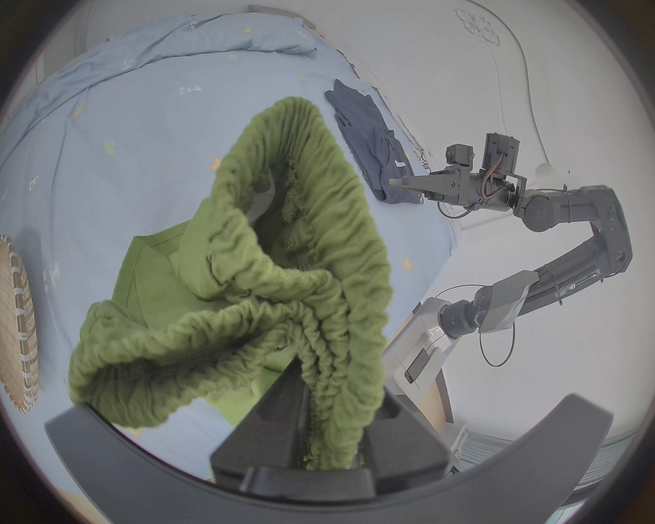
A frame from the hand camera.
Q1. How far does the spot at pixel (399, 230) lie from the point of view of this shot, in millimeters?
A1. 430 mm

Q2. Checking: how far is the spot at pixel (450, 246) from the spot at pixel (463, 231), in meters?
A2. 0.148 m

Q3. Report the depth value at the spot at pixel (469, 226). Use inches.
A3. 23.7 in

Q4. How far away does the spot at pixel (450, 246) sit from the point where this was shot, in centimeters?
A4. 57.5 cm

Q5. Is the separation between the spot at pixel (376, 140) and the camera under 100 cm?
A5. Yes

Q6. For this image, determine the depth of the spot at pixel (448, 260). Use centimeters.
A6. 55.8 cm

